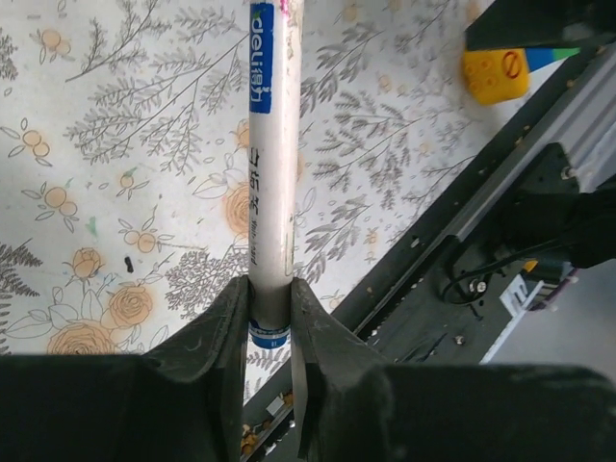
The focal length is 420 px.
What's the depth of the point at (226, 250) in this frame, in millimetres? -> From the lens, the point at (226, 250) is about 294 millimetres away.
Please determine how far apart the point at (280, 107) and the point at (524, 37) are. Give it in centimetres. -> The vector from the point at (280, 107) to the point at (524, 37) has a length of 20.1 centimetres.
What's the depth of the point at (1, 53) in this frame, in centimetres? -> The point at (1, 53) has a depth from the camera of 22.4 centimetres.
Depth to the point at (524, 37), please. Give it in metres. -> The distance from the camera to the point at (524, 37) is 0.247 metres.
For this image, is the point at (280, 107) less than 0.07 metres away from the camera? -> no
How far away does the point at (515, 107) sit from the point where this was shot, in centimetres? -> The distance between the lens and the point at (515, 107) is 43.8 centimetres.
